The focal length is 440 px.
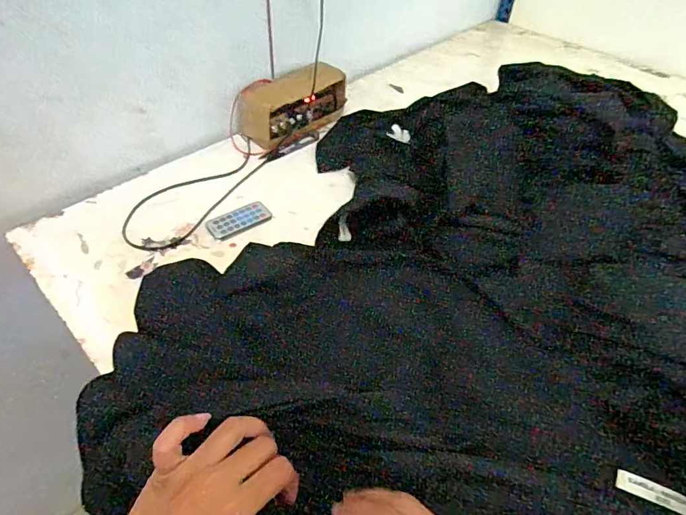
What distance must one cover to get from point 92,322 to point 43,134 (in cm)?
25.8

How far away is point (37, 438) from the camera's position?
3.203ft

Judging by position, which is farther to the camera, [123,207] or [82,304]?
[123,207]

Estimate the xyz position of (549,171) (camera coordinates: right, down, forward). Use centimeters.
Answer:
(26.5, -11.0, 57.3)

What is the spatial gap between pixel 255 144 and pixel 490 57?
1.999 feet

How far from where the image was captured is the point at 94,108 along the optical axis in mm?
558

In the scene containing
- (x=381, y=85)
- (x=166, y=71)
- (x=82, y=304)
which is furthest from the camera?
(x=381, y=85)

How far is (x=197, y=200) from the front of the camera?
0.614m

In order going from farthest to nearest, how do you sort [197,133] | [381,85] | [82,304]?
[381,85] → [197,133] → [82,304]

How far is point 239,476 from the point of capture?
28.7 cm

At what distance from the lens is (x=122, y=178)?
0.656 meters

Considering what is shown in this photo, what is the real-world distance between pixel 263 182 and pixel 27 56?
31.8 cm

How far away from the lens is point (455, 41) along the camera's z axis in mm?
1074

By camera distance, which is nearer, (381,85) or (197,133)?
(197,133)

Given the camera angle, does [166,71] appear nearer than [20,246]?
No

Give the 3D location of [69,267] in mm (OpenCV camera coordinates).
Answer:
(-332, 11, 520)

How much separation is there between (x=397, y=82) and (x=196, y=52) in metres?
0.426

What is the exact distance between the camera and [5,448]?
0.918 meters

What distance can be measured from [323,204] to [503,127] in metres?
0.272

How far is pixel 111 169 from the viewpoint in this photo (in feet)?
2.096

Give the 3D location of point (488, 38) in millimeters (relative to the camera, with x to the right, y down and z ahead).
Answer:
(355, -536, 1086)

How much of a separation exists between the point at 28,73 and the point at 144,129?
164 millimetres

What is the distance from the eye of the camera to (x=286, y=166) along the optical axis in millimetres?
691
